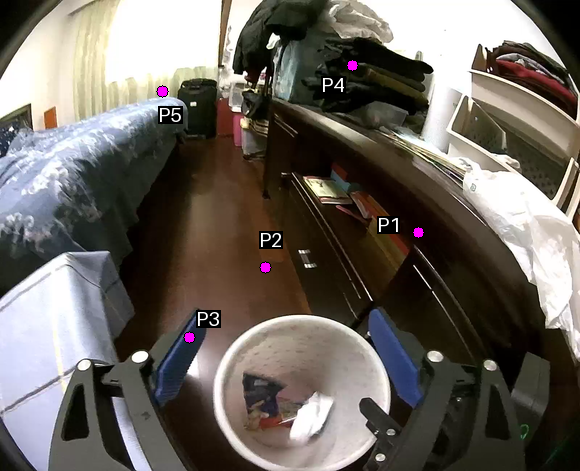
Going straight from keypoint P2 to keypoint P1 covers 72.7 centimetres.
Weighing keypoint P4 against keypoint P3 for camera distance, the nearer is keypoint P3.
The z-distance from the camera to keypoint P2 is 94.7 centimetres.
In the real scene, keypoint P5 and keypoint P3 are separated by 303.7 centimetres, point to point.
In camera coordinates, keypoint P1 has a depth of 28.5 centimetres.
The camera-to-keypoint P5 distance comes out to 188.1 centimetres.
